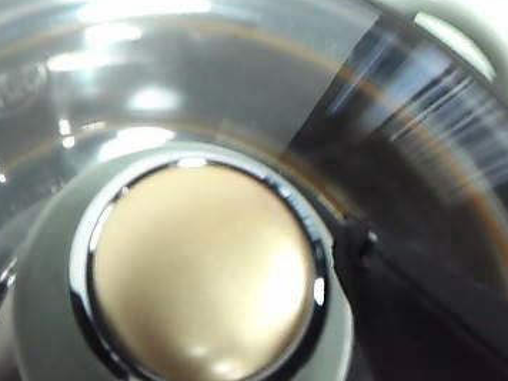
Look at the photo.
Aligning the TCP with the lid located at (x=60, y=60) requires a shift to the left.
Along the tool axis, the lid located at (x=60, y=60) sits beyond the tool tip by 9.7 centimeters.
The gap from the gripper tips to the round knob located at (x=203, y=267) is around 2.0 centimeters.
